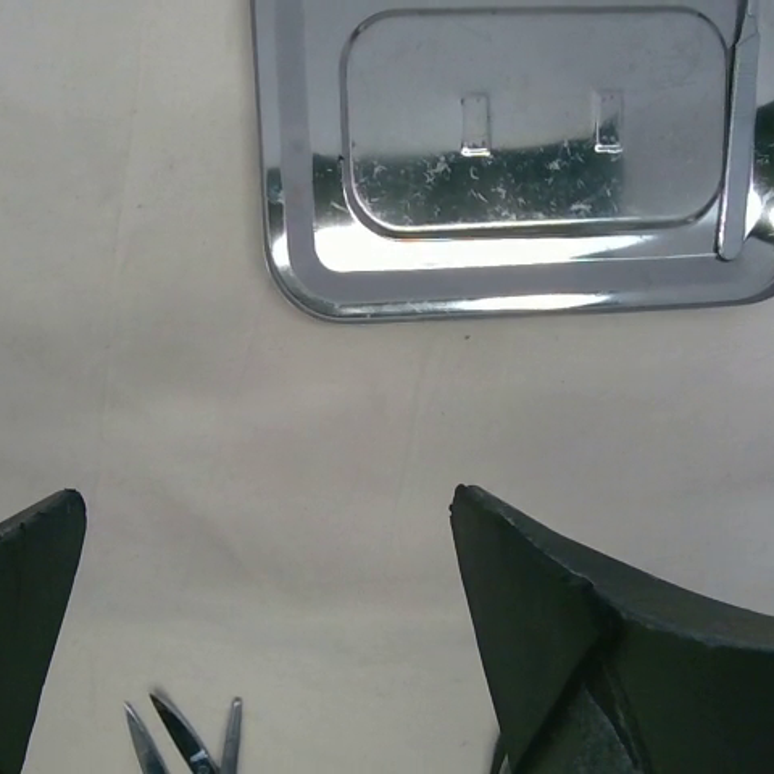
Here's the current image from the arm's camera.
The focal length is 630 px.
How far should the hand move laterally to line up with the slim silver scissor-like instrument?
left 2.7in
